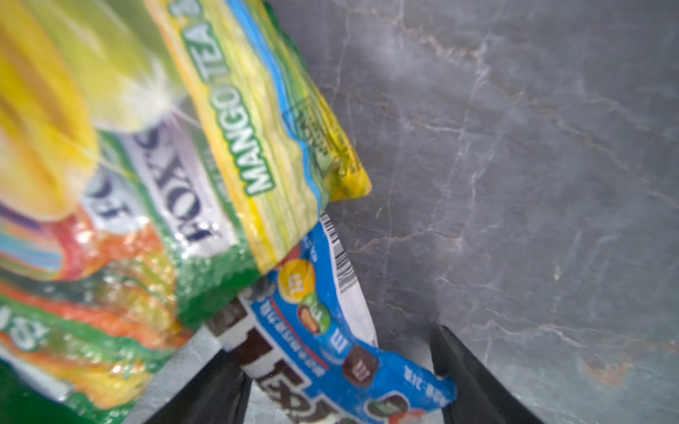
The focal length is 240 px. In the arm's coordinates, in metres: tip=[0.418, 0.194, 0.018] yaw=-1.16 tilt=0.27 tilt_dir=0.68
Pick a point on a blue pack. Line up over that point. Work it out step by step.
Blue pack: at (295, 329)
Where the gripper would land: (341, 330)
Gap right in the picture: about -0.009 m
Gap up in the picture: about 0.028 m
Picture right, in the arm's axes = (cos(yaw), sin(yaw)) = (cos(-1.16), sin(-1.16)) = (0.399, -0.917)
Picture up, in the arm's axes = (-sin(yaw), cos(yaw)) = (0.917, 0.399)
Move = gap right * picture right + gap up * picture up = -0.009 * (0.399, -0.917) + 0.028 * (0.917, 0.399) = (0.022, 0.019) m
Goal = tip + move = (0.418, 0.194) + (0.022, 0.019) = (0.440, 0.213) m
Distance to move = sqrt(0.022^2 + 0.019^2) = 0.029 m
Lined up already (within 0.02 m)? 0.029 >= 0.02, so no
